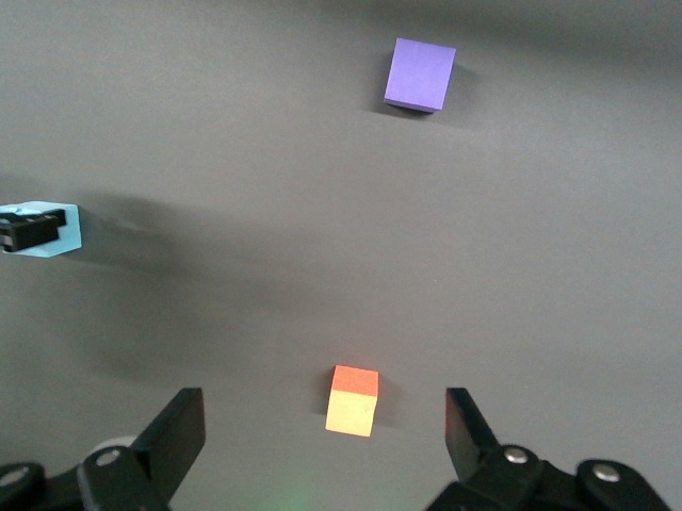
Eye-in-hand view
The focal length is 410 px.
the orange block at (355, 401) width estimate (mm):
63
